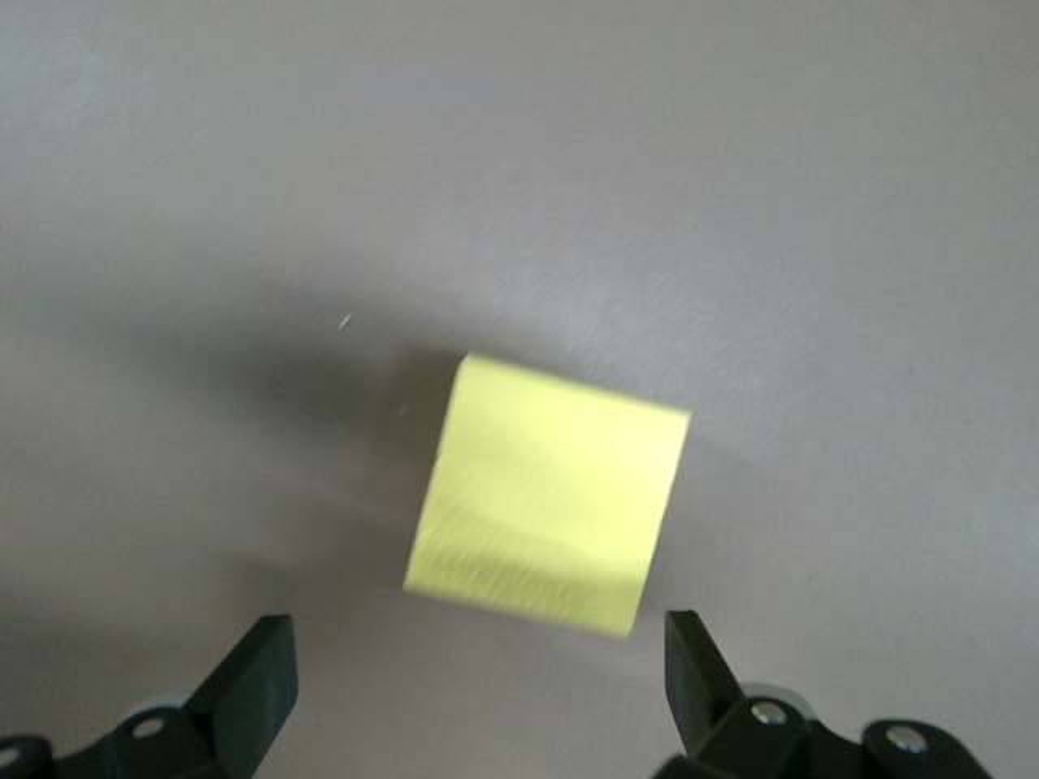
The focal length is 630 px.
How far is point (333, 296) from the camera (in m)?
0.211
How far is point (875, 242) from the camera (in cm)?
21.8
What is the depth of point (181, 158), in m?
0.205
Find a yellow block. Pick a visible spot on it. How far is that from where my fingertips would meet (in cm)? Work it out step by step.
Where the fingertips would meet: at (481, 620), depth ≈ 16.4 cm
Yellow block: at (554, 474), depth ≈ 15.4 cm
Forward = object depth - fingertip depth = 15.4 - 16.4 = -1.0 cm
Right of the fingertips ≈ 1.8 cm
Down from the fingertips ≈ -4.0 cm
Straight-line distance = √(forward² + right² + down²) = √((-1.0)² + 1.8² + (-4.0)²) = 4.5 cm
